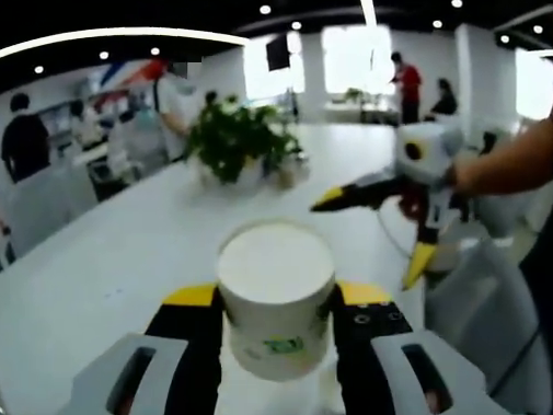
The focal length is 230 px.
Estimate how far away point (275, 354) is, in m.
0.09
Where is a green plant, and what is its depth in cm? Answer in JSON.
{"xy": [233, 135], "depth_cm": 68.2}
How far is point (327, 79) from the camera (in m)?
4.72
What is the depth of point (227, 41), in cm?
464.8
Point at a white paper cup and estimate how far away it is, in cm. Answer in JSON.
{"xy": [275, 263], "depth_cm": 9.1}
